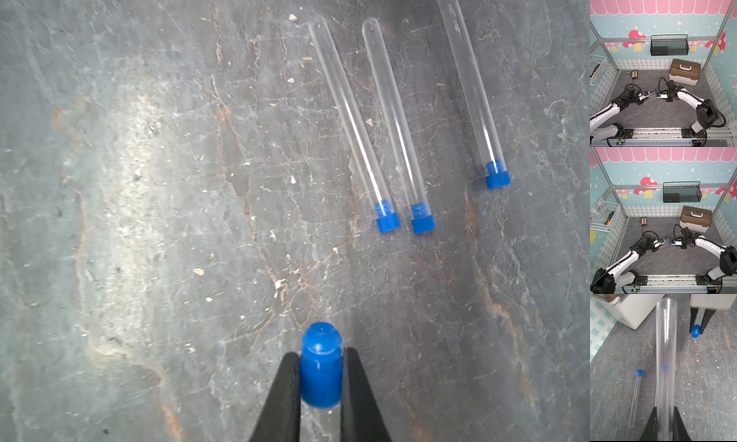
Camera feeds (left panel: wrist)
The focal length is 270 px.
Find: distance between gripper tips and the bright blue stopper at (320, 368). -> 0.009 m from the fingertips.
